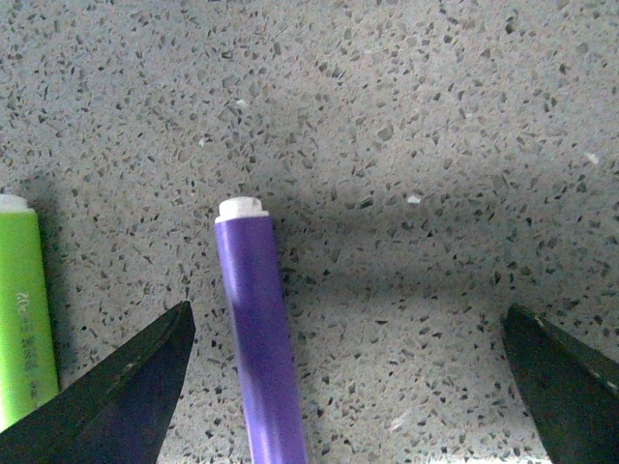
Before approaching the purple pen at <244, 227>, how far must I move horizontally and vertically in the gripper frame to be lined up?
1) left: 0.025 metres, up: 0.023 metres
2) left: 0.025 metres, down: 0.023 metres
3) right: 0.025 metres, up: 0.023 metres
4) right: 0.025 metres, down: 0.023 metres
1) left: 0.025 metres, up: 0.023 metres

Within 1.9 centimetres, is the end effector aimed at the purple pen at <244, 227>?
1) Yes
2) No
2) No

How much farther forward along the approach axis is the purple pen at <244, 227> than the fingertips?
0.008 metres

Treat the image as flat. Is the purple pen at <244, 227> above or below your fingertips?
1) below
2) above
2) above

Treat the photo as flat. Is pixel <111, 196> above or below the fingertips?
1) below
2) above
2) above

